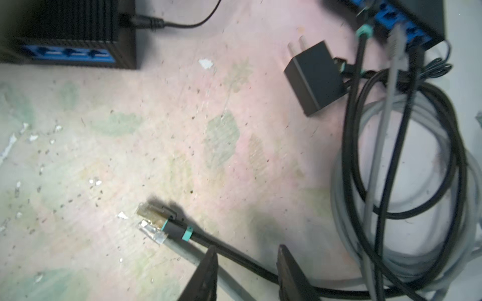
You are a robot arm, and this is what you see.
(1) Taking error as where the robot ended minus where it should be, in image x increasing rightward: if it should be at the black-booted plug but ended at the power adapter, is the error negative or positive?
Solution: Positive
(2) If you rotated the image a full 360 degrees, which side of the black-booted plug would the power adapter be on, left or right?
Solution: Right
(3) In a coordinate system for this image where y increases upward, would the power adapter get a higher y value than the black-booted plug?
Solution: Yes
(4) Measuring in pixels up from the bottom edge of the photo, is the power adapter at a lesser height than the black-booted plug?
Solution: No
